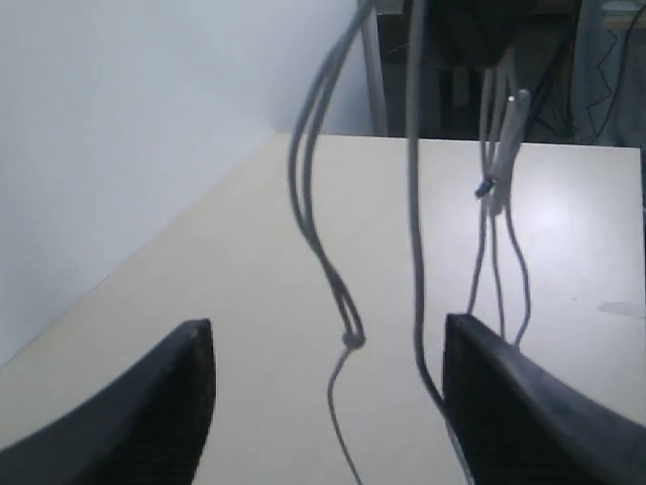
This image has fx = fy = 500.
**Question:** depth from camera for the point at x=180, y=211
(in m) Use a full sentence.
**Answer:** Seen from the camera, the point at x=180, y=211 lies at a depth of 0.885 m.

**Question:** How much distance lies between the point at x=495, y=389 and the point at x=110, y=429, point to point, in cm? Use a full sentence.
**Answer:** The estimated distance from the point at x=110, y=429 to the point at x=495, y=389 is 6.3 cm.

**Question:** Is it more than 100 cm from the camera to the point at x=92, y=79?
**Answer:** No

